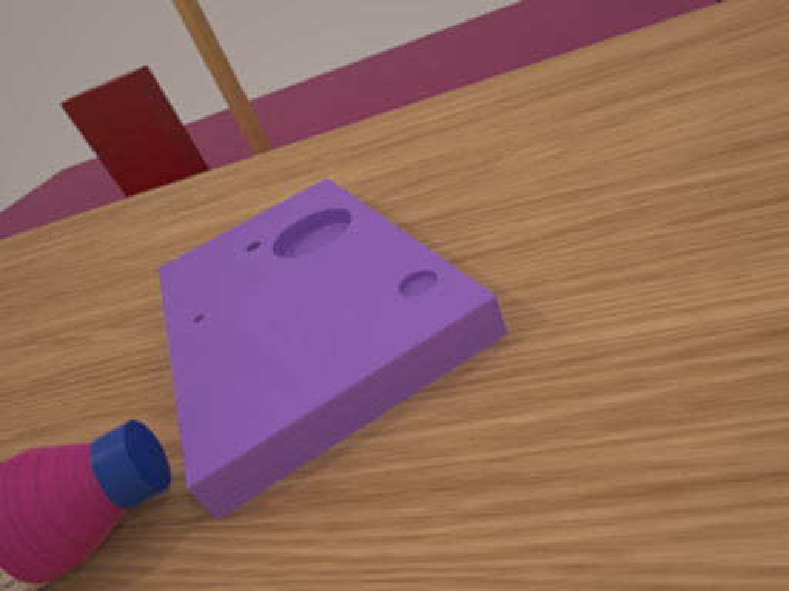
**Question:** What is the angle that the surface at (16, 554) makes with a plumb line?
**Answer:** 15°.

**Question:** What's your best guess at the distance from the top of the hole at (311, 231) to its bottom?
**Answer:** 1 centimeter.

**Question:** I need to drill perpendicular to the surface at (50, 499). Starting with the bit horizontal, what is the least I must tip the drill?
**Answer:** 39°.

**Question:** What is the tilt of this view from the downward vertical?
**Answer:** 57°.

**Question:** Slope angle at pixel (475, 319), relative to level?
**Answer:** 89°.

